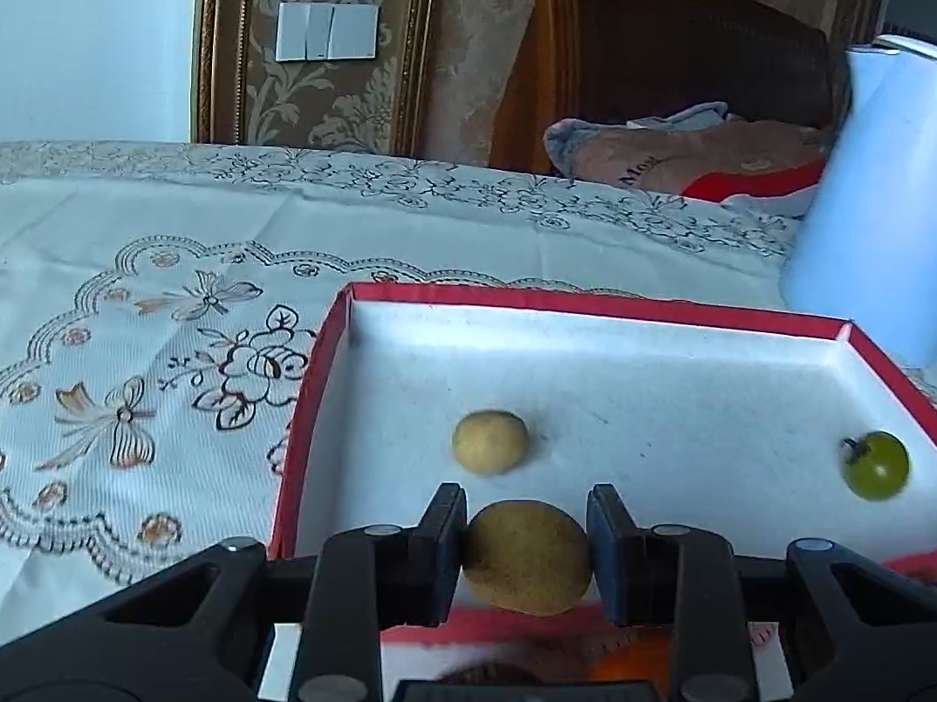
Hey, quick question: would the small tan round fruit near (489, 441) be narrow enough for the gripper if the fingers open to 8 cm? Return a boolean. true
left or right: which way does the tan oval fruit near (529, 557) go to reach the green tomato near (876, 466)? right
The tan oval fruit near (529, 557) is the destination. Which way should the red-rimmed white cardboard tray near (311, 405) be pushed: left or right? right
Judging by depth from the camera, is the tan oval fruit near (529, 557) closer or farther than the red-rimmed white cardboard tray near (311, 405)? closer
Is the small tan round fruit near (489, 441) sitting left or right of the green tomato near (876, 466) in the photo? left
